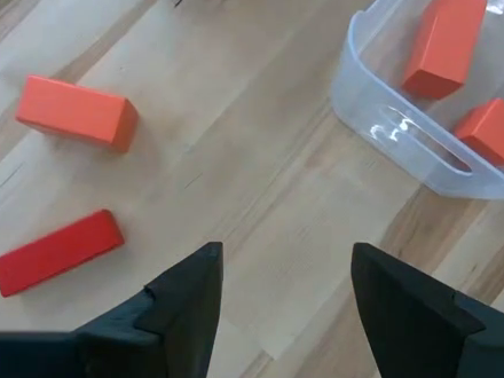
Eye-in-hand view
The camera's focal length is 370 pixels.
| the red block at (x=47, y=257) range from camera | 22.5 cm |
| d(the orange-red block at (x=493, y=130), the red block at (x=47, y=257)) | 28.3 cm |
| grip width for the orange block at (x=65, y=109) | 3.0 cm |
